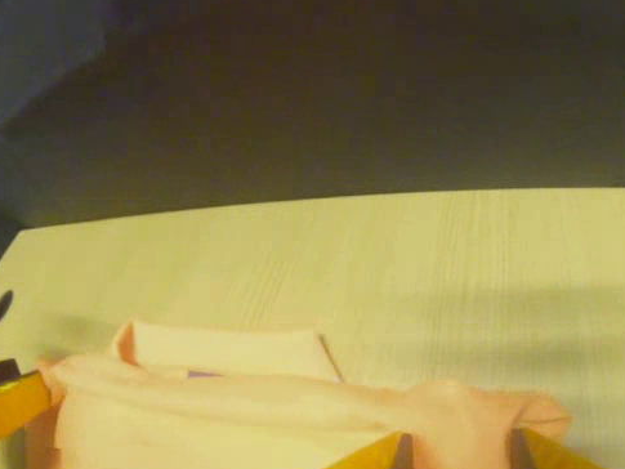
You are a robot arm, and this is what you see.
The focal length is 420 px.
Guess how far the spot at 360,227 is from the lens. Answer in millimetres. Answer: 291 millimetres
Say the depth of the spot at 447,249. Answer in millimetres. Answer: 247 millimetres
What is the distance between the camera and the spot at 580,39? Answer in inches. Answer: 6.4 inches
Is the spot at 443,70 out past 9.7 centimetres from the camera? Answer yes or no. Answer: Yes
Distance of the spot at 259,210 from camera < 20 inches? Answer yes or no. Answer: Yes
